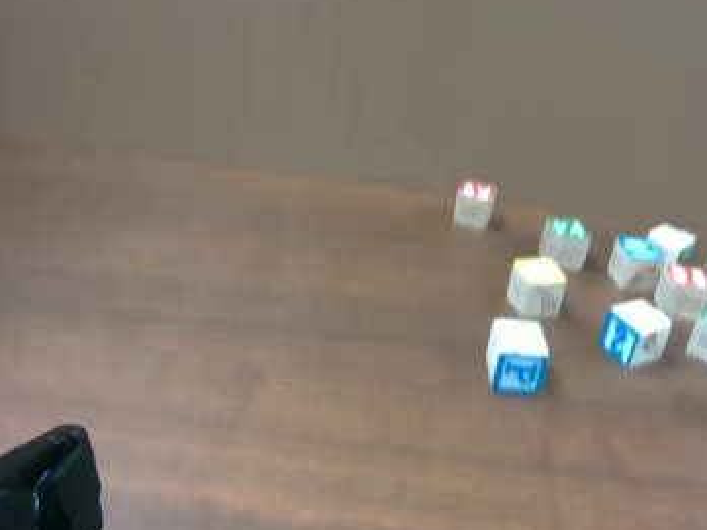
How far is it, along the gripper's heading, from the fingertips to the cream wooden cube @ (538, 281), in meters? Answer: 0.32 m
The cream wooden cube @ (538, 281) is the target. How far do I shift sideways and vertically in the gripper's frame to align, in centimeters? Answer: 8 cm to the right / 16 cm down
